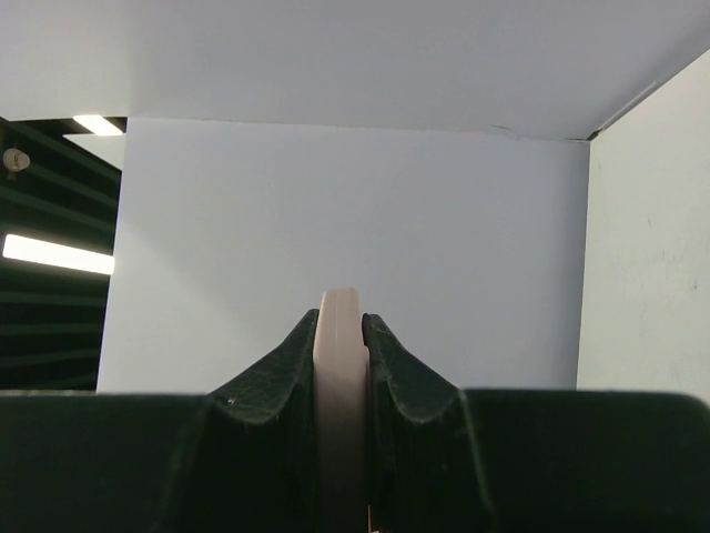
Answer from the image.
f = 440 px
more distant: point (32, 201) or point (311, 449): point (32, 201)
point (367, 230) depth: 861mm
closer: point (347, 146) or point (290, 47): point (290, 47)
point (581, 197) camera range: 846mm
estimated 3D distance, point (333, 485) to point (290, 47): 640mm
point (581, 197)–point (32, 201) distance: 2228mm
